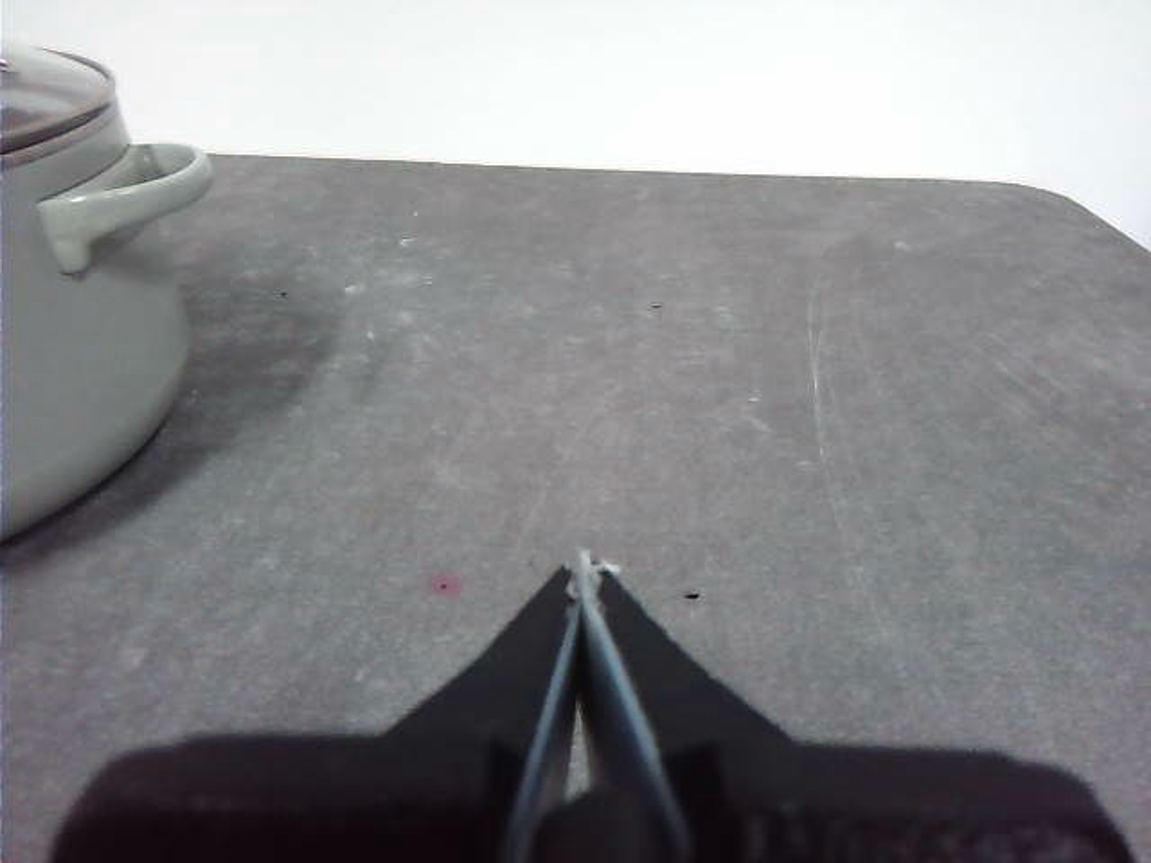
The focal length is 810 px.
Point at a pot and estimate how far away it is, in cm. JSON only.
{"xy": [94, 360], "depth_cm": 29.2}
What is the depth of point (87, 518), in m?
0.316
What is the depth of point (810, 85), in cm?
68.8
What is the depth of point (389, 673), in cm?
26.0
